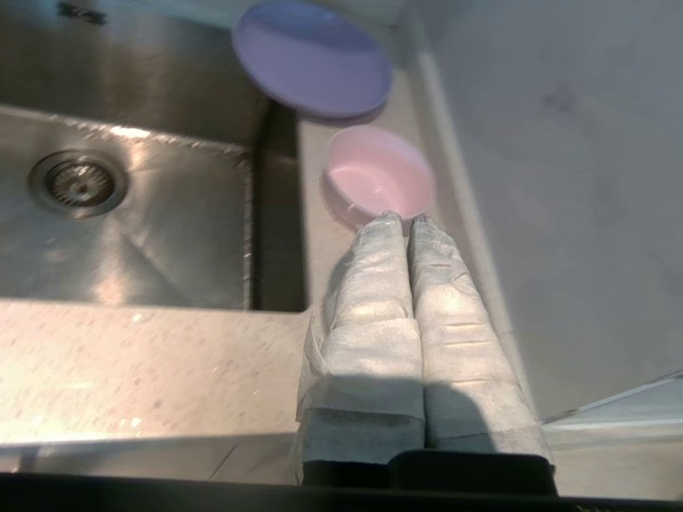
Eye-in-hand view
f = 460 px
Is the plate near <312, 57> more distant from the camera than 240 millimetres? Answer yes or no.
Yes

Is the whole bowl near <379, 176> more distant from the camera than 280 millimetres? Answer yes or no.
Yes

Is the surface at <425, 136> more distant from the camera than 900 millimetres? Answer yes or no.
No

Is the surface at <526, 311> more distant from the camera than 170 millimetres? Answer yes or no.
Yes

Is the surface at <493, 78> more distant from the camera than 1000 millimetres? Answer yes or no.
No

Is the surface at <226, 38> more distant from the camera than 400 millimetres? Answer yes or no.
Yes

